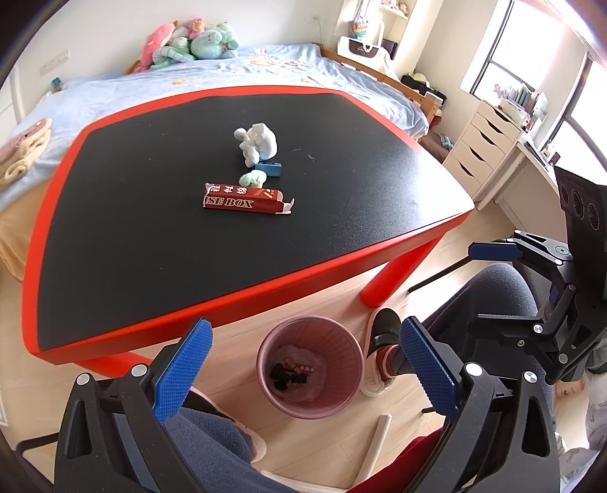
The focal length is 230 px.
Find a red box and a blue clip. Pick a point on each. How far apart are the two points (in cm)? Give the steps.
Red box: at (243, 199), depth: about 22.2 cm
Blue clip: at (269, 168), depth: about 26.0 cm
Gap across the image: about 5.1 cm
Depth gap = 26.0 - 22.2 = 3.8 cm
Straight-line distance = sqrt(gap across the image^2 + depth gap^2) = sqrt(5.1^2 + 3.8^2) = 6.4 cm
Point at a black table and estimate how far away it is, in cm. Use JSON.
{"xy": [152, 235], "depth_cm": 19.0}
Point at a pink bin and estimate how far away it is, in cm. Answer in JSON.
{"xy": [309, 366], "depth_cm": 56.9}
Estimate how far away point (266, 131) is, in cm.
23.9
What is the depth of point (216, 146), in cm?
28.4
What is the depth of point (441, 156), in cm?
147.2
